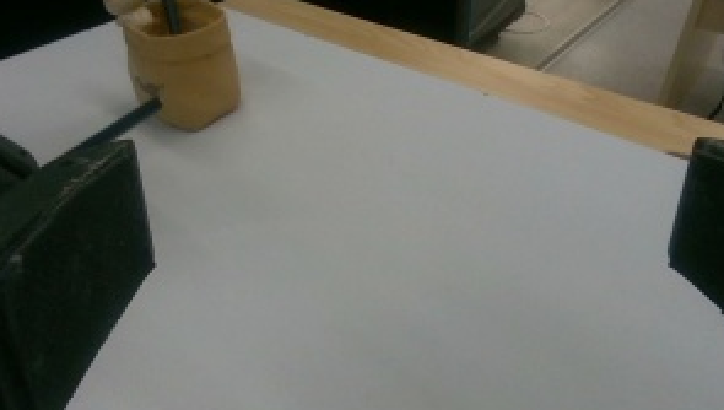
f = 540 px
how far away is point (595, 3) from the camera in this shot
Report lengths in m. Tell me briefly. In this image, the depth of point (595, 3) is roughly 2.39 metres.
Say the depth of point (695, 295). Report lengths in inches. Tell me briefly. The depth of point (695, 295) is 11 inches.
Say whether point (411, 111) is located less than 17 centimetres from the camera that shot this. No
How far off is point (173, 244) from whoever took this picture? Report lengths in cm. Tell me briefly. The distance between the lens and point (173, 244) is 31 centimetres.
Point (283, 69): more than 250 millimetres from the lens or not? Yes
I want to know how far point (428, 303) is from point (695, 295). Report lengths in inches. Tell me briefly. distance from point (428, 303) to point (695, 295) is roughly 5 inches
